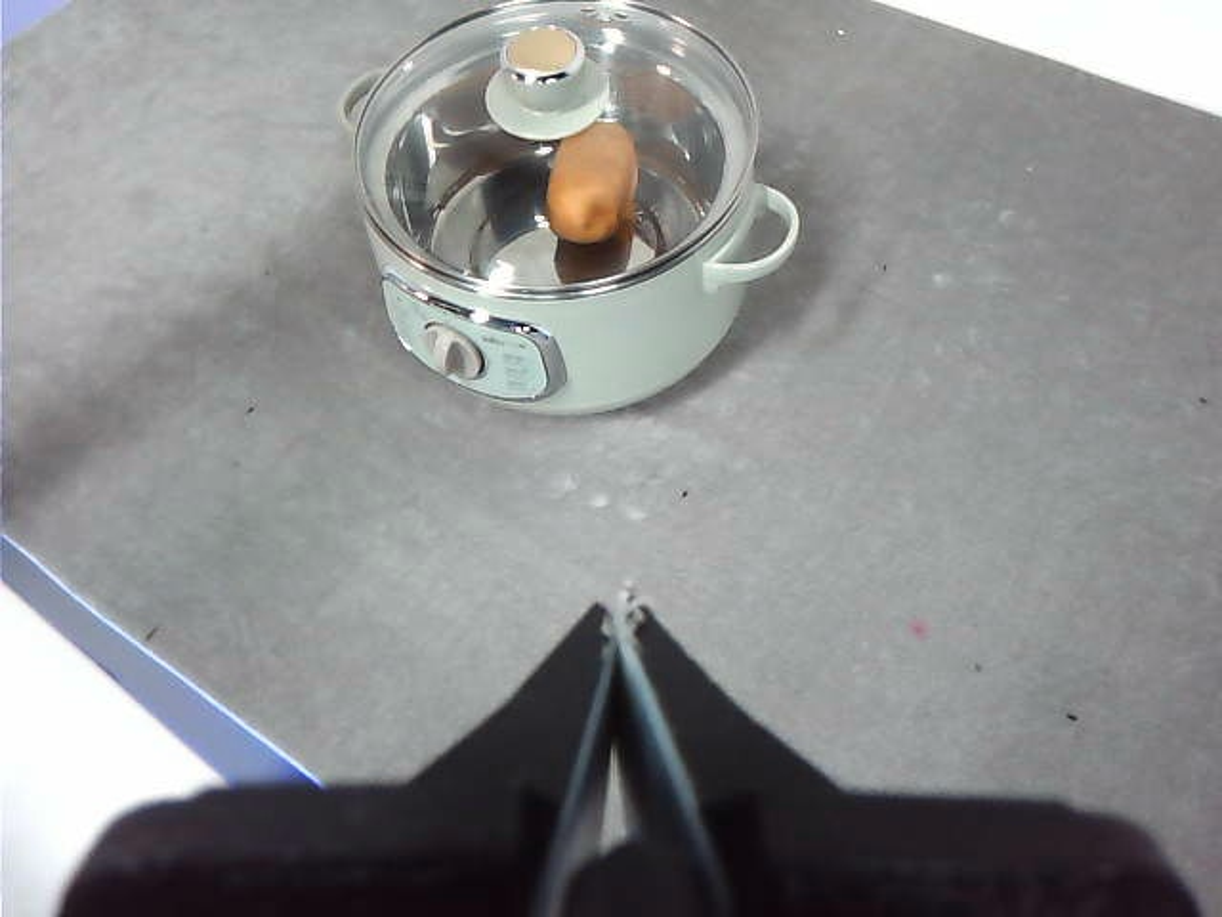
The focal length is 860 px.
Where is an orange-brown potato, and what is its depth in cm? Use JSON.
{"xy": [590, 182], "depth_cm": 53.8}
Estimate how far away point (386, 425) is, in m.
0.57
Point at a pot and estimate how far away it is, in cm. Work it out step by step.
Location: (562, 306)
Endpoints: (380, 273), (759, 131)
Apparent size = sqrt((759 - 380)^2 + (273 - 131)^2) = 405 px
True size ≈ 23.5 cm
Depth = focal length * true size / apparent size = 860 * 23.5 / 405 = 49.9 cm
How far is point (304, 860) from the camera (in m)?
0.05
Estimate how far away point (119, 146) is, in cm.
70.9
